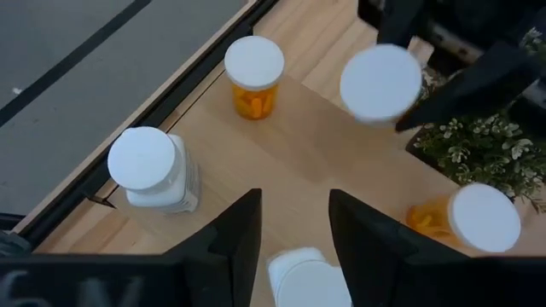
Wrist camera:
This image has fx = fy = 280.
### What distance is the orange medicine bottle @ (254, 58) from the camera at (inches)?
8.2 in

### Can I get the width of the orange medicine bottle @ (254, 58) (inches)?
1.5 in

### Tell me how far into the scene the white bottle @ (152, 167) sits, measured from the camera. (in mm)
160 mm

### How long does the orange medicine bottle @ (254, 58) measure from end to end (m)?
0.072 m

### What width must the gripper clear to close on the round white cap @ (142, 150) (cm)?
3.8 cm

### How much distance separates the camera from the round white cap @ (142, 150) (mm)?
163 mm

